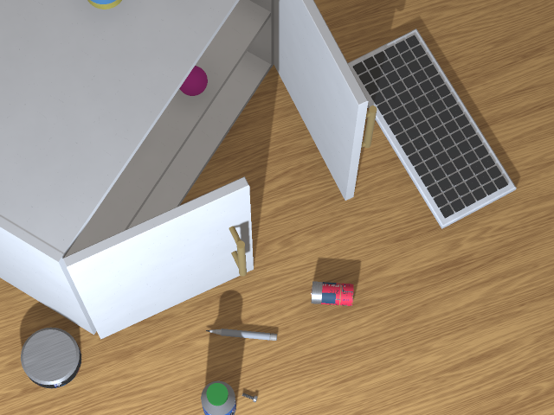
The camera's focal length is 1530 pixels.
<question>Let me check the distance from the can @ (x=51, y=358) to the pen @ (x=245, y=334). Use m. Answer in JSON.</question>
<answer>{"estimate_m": 0.3}</answer>
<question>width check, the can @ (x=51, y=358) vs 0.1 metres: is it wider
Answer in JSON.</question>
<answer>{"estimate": false}</answer>
